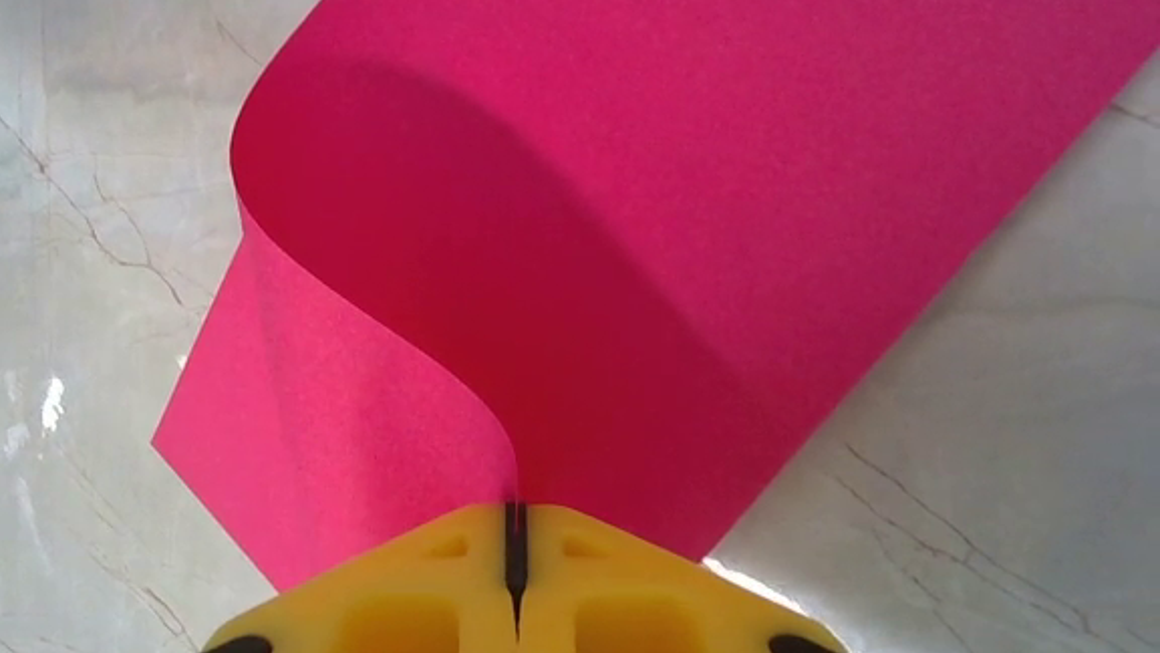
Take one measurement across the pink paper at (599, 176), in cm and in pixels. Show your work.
Real size: about 12.1 cm
Edges: (236, 176), (1040, 176)
Size in the image = 1040 - 236 = 804 px
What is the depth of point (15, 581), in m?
0.196
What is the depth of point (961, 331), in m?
0.092
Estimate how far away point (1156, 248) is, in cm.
8.2
